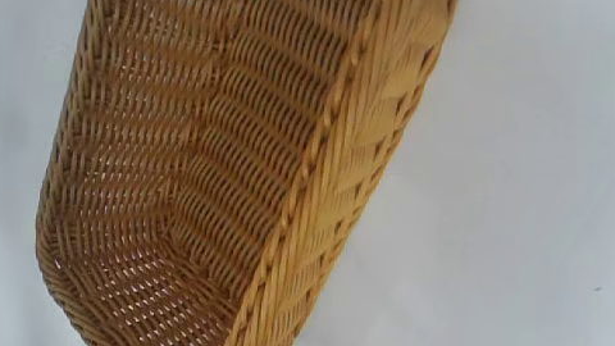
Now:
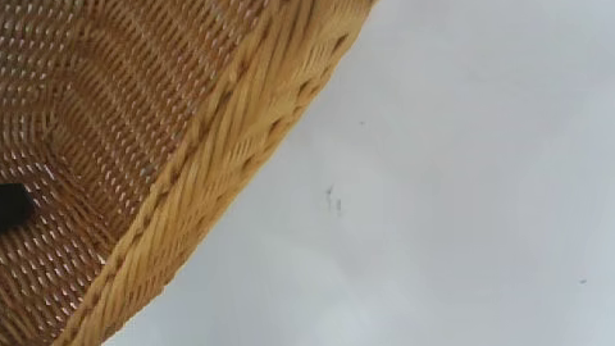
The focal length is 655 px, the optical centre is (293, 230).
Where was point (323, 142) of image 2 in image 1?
hidden
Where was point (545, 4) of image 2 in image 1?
[563, 10]
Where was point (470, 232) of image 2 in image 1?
[484, 238]
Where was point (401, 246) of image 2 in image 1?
[414, 251]
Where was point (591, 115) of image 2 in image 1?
[608, 123]
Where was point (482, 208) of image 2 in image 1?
[496, 214]
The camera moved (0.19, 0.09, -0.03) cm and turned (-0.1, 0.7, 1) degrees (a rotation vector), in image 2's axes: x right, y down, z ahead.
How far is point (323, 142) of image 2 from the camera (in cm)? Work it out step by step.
Same point in image 1: hidden, so can't triangulate
Depth by eye ~ 34.5 cm
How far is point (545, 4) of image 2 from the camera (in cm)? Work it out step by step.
Same point in image 1: (563, 10)
Lens distortion: small
Without the rotation = (563, 10) rotated by (0.1, -0.7, -1) degrees = (550, 5)
Disparity in x = 550 - 545 = 5 px, too small to triangulate
Depth by eye ~ 27.2 cm
